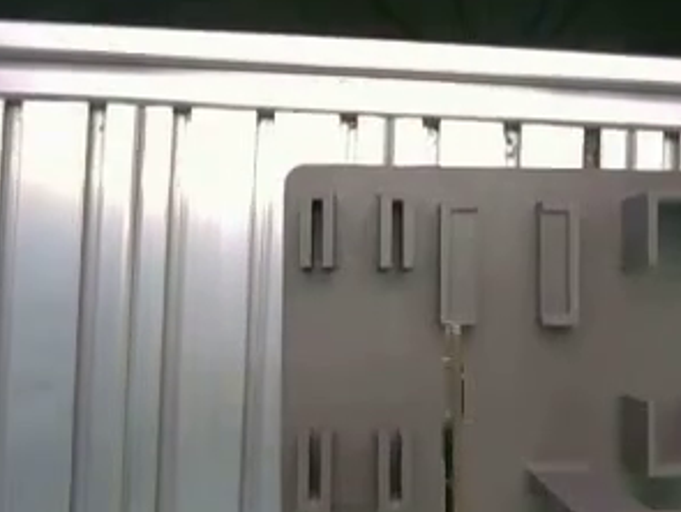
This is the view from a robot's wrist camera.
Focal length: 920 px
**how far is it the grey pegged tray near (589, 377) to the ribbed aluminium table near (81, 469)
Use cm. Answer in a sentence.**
Measured in 3D, the distance from the grey pegged tray near (589, 377) to the ribbed aluminium table near (81, 469) is 24 cm.

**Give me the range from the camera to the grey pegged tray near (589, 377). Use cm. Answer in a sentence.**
From the viewpoint of this photo, the grey pegged tray near (589, 377) is 43 cm away.

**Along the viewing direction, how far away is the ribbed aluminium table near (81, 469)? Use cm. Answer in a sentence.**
The ribbed aluminium table near (81, 469) is at a depth of 44 cm.

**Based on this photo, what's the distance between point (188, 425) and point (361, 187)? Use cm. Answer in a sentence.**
A string stretched from point (188, 425) to point (361, 187) would measure 14 cm.

